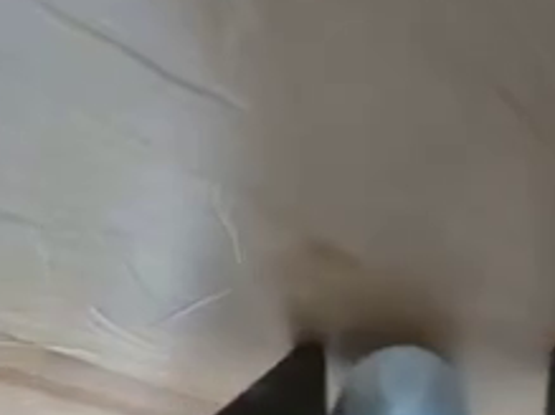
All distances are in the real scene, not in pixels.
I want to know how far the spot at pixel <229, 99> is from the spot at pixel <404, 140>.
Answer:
1.4 centimetres
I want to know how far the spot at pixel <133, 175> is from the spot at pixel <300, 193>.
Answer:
1.4 centimetres
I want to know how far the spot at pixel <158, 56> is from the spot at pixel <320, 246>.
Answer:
2.7 centimetres
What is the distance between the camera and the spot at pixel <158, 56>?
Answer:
5.9 centimetres
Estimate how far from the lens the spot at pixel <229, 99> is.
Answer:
6.2 centimetres
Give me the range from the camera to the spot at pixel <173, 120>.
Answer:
6.5 centimetres
